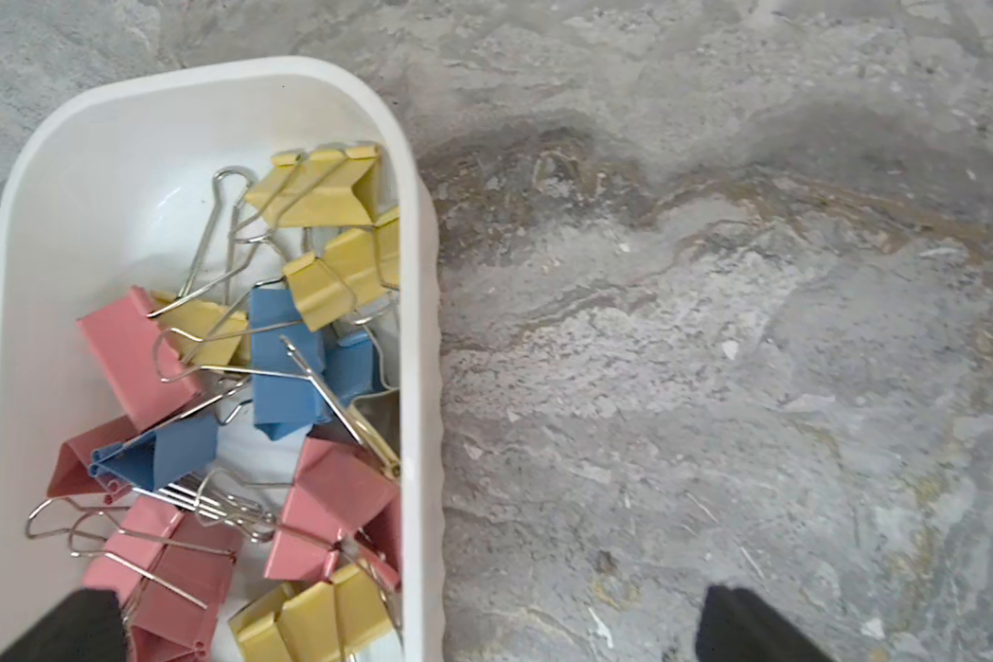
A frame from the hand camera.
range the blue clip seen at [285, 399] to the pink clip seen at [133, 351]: 7 centimetres.
